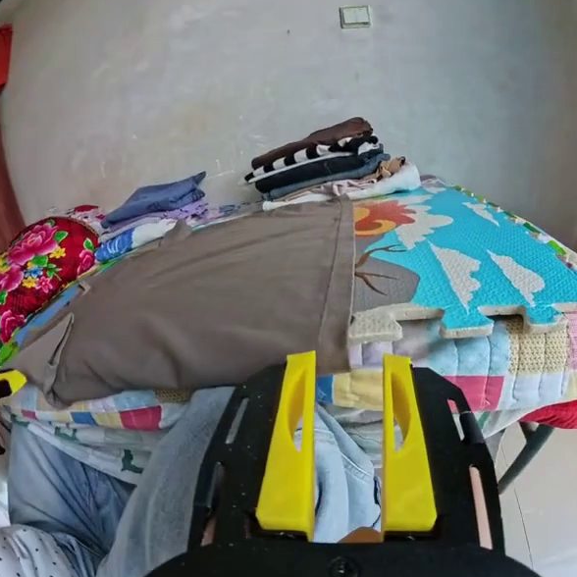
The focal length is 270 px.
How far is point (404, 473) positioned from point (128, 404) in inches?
18.02

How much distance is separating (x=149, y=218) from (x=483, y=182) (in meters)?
1.52

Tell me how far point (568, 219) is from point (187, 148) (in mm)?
2041

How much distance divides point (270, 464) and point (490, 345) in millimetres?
290

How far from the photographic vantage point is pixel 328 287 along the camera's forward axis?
0.37m

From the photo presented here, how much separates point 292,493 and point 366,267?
0.37 meters

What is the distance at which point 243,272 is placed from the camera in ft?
1.61

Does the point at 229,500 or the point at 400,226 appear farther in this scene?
the point at 400,226

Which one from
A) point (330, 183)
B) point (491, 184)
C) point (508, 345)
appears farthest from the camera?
point (491, 184)

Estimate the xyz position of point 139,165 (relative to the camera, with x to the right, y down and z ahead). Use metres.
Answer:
(-0.792, -0.675, 1.333)

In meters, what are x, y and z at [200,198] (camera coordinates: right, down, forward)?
(-0.438, -0.450, 1.345)

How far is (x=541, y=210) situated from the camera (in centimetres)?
106.1

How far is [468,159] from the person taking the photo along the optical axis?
3.540ft

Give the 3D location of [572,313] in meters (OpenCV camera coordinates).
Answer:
(0.343, 0.006, 0.219)

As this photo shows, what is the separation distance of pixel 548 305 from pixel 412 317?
0.572ft

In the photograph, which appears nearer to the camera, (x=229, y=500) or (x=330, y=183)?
(x=229, y=500)

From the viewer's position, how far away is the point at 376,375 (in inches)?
10.78

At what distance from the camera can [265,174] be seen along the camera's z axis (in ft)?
3.02

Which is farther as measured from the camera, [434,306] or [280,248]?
[280,248]

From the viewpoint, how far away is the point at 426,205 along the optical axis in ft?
2.02

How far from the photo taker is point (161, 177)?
1.36 metres

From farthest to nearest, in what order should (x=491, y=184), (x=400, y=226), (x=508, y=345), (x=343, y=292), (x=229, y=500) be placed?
(x=491, y=184) > (x=400, y=226) > (x=343, y=292) > (x=508, y=345) > (x=229, y=500)

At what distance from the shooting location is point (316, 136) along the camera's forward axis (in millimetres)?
961
